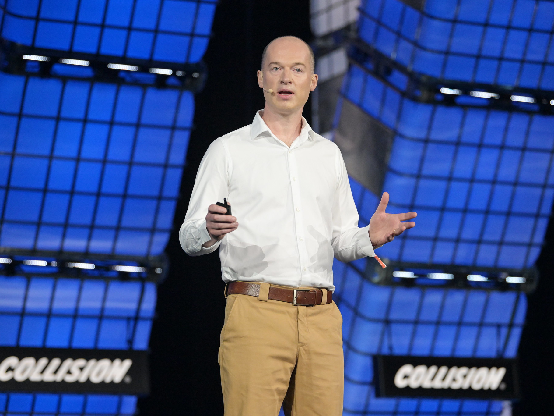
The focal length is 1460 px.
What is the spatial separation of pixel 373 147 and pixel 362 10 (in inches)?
72.0

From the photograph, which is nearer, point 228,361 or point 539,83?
point 228,361

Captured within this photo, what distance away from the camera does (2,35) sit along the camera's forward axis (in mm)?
15950

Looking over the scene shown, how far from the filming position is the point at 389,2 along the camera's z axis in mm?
18123

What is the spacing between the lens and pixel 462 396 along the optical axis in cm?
1865

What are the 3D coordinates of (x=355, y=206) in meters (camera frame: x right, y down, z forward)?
(0.33, -0.01, 6.27)

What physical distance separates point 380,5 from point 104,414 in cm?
650

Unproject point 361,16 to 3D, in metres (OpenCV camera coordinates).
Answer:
(1.08, -2.42, 18.55)

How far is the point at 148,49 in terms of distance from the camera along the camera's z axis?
17.0 meters

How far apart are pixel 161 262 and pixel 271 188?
12841 mm

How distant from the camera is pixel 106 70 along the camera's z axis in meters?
16.8

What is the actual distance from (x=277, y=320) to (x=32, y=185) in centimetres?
1254

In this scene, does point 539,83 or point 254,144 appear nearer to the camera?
point 254,144

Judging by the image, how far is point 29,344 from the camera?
1965 cm

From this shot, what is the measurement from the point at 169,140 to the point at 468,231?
462 centimetres

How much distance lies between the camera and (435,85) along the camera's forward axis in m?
18.0

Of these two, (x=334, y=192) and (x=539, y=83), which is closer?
(x=334, y=192)

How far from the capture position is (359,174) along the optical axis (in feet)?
63.4

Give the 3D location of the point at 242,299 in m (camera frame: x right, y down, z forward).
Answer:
(-0.13, 0.35, 5.55)

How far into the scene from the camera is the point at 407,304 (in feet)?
67.0

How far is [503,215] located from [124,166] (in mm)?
5476
